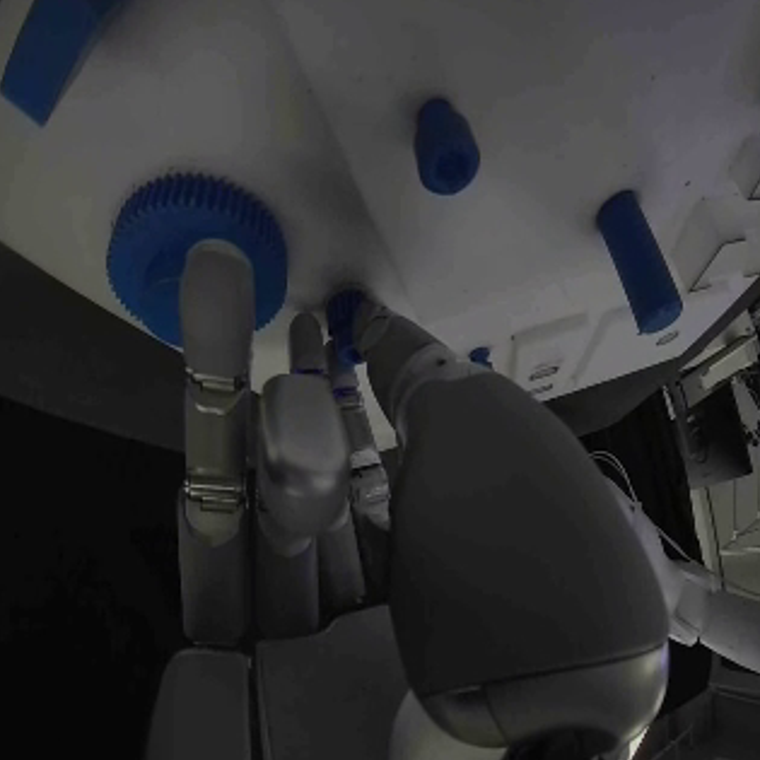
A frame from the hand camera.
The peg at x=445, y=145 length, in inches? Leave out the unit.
0.8

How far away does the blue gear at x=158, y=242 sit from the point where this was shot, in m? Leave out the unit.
0.069

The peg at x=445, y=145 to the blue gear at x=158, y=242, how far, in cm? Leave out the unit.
8.0

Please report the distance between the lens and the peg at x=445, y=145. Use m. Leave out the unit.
0.056

